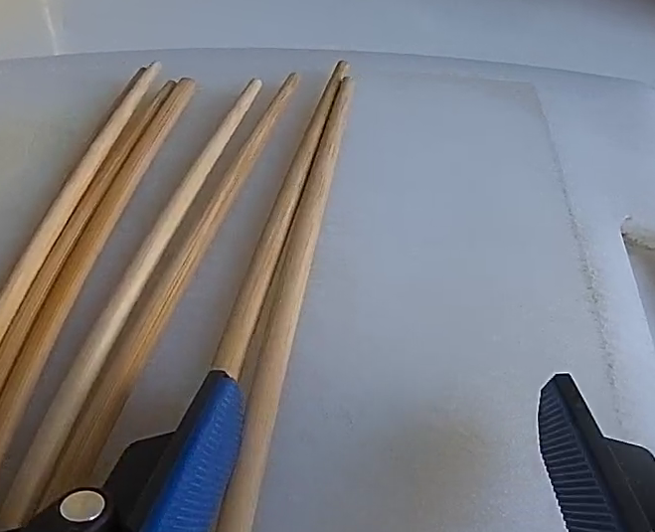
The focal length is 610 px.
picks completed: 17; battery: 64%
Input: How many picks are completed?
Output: 17 picks
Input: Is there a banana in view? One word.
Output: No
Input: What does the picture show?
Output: Several thin wooden sticks lie on a pale, smooth surface, with a gripper's blue and black fingers in the foreground.
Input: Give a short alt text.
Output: Wooden sticks near gripper fingers
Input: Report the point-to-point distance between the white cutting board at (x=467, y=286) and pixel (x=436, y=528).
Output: ~6.5 cm.
